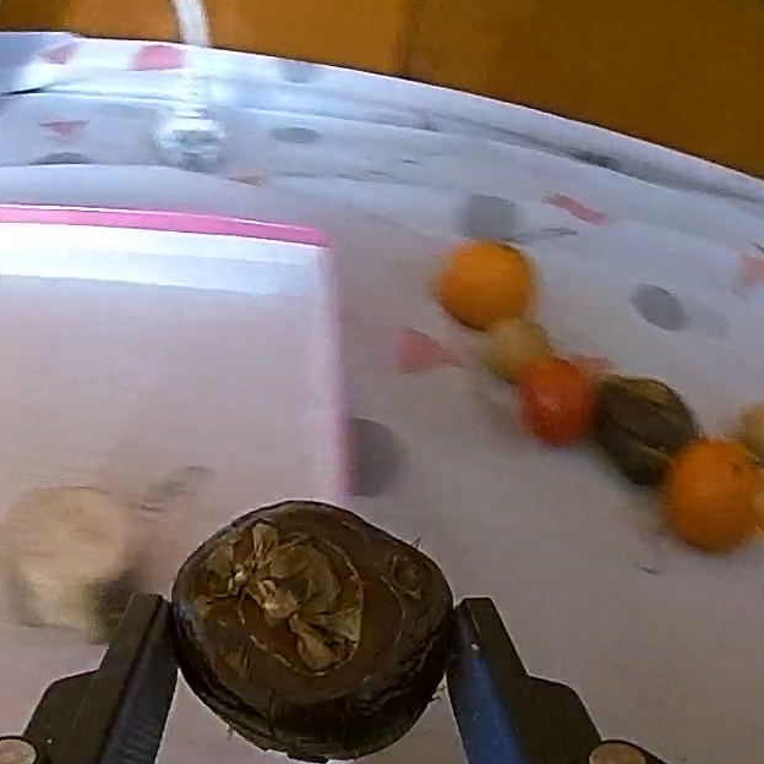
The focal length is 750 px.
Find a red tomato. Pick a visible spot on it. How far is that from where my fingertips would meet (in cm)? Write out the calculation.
Where the fingertips would meet: pixel (305, 610), depth ≈ 13.1 cm
Red tomato: pixel (556, 398), depth ≈ 24.9 cm
Ahead = object depth - fingertip depth = 24.9 - 13.1 = 11.8 cm
Right of the fingertips ≈ 8.6 cm
Down from the fingertips ≈ -4.0 cm
Total distance = √(ahead² + right² + down²) = √(11.8² + 8.6² + (-4.0)²) = 15.1 cm
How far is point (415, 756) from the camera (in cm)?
16.4
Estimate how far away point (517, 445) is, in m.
0.25
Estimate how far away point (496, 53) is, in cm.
45.4
